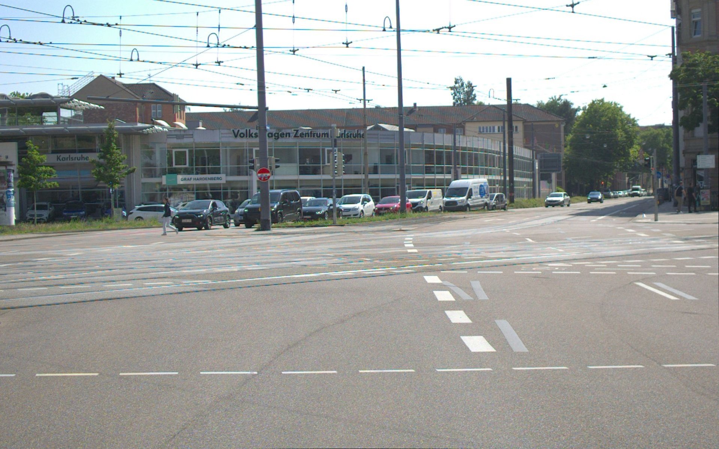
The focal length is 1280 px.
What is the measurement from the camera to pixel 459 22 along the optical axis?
31.3 metres

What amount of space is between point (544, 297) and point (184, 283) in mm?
6631

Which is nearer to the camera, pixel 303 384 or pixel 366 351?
pixel 303 384

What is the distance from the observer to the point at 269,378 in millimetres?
11076

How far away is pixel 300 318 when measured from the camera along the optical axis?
16.3 m

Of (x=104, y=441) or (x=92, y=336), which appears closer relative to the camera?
(x=104, y=441)

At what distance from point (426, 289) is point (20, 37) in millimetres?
14373

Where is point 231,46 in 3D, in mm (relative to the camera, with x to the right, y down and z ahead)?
(-3184, -4355, 32491)

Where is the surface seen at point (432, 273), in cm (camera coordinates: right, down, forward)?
(138, 98, 2356)

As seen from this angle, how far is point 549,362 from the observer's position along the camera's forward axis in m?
12.2

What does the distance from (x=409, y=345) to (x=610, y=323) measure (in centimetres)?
332

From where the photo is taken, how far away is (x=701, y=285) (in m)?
21.4

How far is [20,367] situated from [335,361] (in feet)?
9.56

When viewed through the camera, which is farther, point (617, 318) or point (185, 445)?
point (617, 318)

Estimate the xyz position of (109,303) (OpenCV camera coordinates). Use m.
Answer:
(-3.54, 1.19, 18.34)

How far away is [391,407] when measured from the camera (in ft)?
30.9

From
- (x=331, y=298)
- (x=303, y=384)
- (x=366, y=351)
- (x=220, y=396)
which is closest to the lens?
(x=220, y=396)

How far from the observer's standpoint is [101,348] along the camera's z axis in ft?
43.2

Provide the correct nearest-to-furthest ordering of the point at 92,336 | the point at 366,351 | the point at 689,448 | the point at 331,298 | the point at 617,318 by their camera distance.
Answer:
the point at 689,448 < the point at 366,351 < the point at 92,336 < the point at 617,318 < the point at 331,298

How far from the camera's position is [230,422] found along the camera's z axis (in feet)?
28.9

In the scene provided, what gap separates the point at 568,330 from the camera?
15.0 meters

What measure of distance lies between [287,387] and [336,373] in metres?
0.98

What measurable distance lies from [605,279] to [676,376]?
11.4 metres
